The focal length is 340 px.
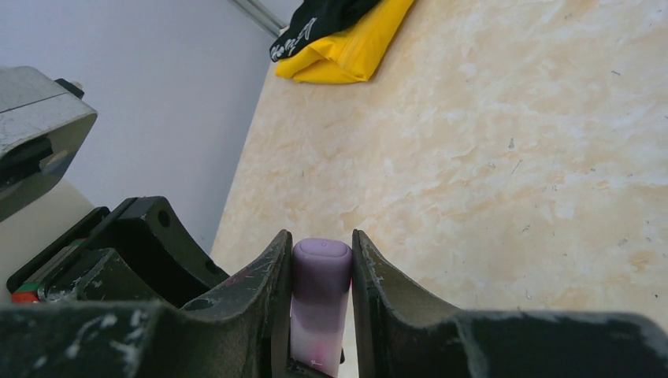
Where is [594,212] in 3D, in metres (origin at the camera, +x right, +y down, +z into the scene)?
(0.190, 0.015, 0.246)

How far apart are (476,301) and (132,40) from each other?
0.676m

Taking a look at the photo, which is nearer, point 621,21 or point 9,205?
point 9,205

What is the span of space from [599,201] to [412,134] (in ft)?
0.638

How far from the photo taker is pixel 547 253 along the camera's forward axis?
25.7cm

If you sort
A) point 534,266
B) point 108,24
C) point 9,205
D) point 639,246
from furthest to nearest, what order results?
point 108,24 → point 534,266 → point 639,246 → point 9,205

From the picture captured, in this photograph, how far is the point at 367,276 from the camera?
0.312ft

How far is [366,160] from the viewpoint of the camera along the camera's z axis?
42.8 cm

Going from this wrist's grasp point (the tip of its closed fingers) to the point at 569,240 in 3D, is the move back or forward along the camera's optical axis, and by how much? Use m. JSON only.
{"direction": "forward", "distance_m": 0.101}

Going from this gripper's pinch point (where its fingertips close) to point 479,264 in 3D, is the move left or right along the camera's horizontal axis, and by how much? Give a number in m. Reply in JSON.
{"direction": "right", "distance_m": 0.127}

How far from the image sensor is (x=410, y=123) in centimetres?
40.0

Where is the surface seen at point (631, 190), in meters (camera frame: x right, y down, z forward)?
(0.208, 0.000, 0.236)

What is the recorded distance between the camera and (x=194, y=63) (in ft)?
2.216

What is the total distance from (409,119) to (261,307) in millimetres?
365

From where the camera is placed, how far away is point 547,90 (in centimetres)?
30.3

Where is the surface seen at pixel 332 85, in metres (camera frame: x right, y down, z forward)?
(-0.004, -0.169, 0.544)

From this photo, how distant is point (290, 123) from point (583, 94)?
0.422m

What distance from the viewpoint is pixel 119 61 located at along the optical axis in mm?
581

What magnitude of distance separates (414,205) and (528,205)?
10.7 centimetres

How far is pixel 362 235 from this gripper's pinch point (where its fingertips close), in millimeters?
19

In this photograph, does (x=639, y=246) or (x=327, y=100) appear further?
(x=327, y=100)

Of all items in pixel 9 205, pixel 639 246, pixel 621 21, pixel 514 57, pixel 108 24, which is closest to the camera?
pixel 9 205

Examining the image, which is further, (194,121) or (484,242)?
(194,121)

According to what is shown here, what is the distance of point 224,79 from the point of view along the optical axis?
0.721 m

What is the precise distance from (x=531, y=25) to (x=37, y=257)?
418 millimetres

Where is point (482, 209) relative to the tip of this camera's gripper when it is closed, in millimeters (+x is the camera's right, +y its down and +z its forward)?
(136, -4, 155)

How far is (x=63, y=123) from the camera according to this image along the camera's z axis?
10.0 centimetres
